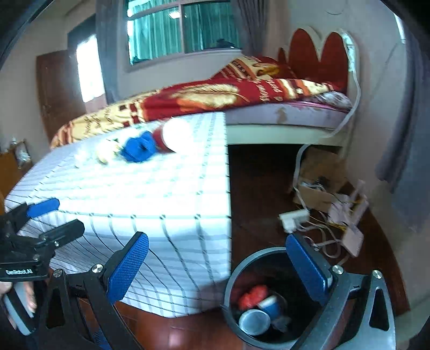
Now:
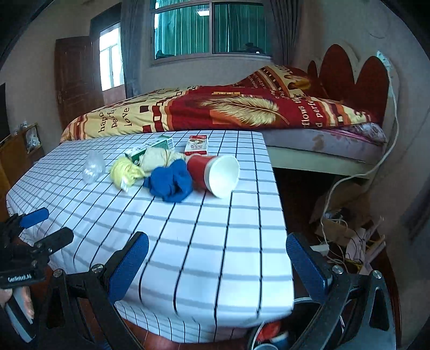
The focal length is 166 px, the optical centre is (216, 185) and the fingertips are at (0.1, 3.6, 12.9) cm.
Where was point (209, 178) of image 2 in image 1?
[164, 136]
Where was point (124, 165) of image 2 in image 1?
[107, 145]
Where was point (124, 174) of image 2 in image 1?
[107, 151]
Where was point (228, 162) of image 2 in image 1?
[181, 124]
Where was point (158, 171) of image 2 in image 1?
[131, 142]
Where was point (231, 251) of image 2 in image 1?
[178, 180]
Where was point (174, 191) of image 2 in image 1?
[141, 151]
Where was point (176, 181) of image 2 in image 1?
[142, 144]
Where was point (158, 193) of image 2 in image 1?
[130, 156]
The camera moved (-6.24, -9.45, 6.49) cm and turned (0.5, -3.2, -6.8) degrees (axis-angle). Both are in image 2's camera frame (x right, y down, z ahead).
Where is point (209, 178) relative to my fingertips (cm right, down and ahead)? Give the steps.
In image 1: (164, 136)
Lens distortion: too large to triangulate
Depth ~ 24.4 cm
Right of the camera = (x - centre x) * depth / focal length = (209 - 216) * 24.4 / 166 = -1.0 cm
Down from the camera = (y - centre y) * depth / focal length = (178 - 185) * 24.4 / 166 = -1.0 cm
Offset = (right, down, depth) - fingertips = (-1.0, -1.0, 24.4) - (0.1, 3.6, 12.9) = (-1.1, -4.6, 11.5) cm
Would closing now pinch that exact spot? no
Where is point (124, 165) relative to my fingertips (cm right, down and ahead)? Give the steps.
In image 1: (107, 145)
Lens distortion: too large to triangulate
Depth ~ 28.8 cm
Right of the camera ~ -18.2 cm
Down from the camera ~ -4.0 cm
Offset = (right, down, depth) - fingertips = (-18.2, -4.0, 28.8) - (0.1, 3.6, 12.9) = (-18.3, -7.6, 15.9) cm
Would closing now pinch that exact spot? no
